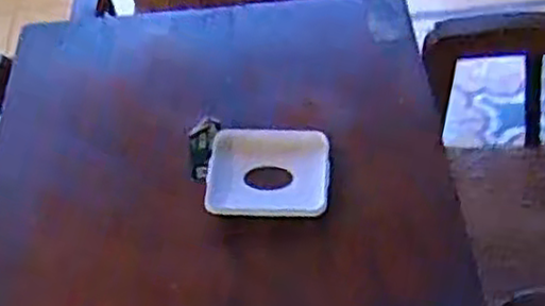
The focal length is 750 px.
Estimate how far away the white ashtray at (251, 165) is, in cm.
81.6
